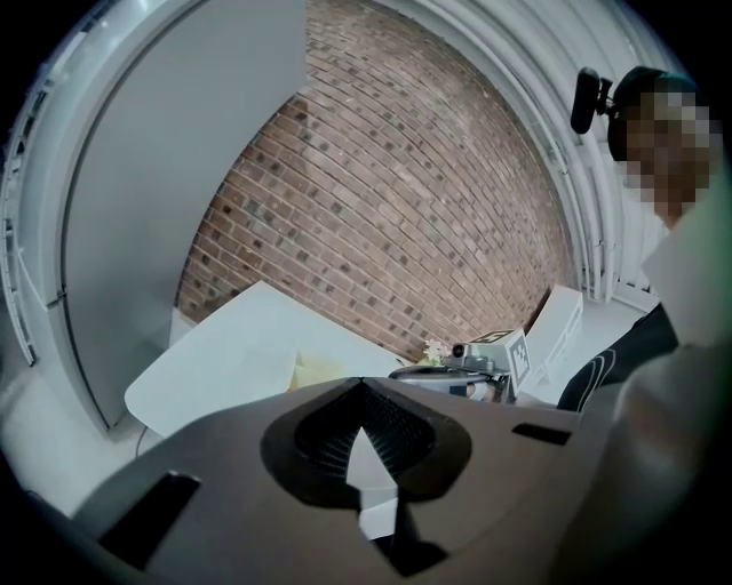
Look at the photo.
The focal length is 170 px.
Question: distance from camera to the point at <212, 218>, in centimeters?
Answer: Its depth is about 52.5cm.

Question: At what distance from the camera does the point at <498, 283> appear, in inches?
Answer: 36.1in.

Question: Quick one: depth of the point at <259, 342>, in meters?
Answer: 0.362m or so.

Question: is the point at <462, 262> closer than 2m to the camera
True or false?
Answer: True.

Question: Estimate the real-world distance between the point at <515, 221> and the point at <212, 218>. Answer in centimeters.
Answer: It comes to 157.2cm.

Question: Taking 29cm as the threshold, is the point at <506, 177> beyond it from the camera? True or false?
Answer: True.

